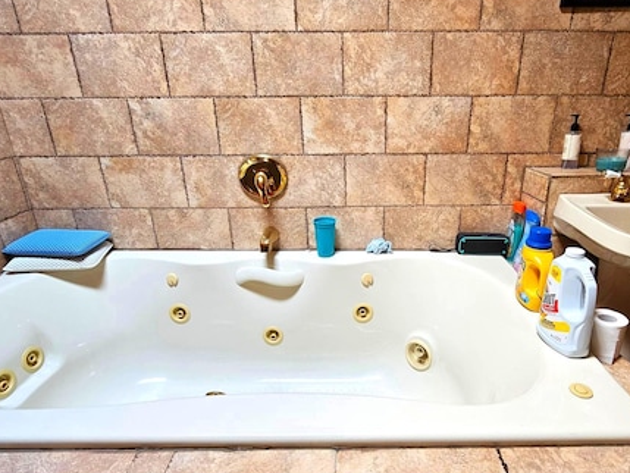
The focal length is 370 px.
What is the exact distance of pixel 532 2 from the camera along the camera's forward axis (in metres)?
1.06

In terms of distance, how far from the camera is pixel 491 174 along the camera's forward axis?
4.09 feet

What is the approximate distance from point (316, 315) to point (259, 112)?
750 mm

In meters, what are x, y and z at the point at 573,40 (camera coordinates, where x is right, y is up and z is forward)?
(0.83, 0.62, 1.08)

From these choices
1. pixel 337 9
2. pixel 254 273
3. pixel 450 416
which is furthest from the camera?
pixel 254 273

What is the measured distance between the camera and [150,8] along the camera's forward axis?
1214 millimetres

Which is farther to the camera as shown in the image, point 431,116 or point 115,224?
point 115,224

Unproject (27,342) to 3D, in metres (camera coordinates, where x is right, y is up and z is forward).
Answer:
(-0.90, -0.34, 1.31)

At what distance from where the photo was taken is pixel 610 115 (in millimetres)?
1133

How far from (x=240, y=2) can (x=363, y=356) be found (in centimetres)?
127

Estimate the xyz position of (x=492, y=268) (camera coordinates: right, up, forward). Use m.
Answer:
(0.61, -0.11, 1.18)

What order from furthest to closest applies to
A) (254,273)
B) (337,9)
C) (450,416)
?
1. (254,273)
2. (337,9)
3. (450,416)

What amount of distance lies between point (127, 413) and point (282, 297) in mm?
714

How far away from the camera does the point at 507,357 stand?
939 millimetres

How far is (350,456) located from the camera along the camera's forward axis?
0.63m

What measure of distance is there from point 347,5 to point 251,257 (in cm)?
90

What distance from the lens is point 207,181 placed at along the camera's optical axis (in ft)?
4.55

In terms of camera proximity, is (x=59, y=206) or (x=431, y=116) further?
(x=59, y=206)

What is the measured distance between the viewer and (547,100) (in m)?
1.14

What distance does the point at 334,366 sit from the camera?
140 cm

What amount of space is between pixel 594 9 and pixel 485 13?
0.34 metres

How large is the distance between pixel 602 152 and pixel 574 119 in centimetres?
15

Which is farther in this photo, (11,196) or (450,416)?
(11,196)
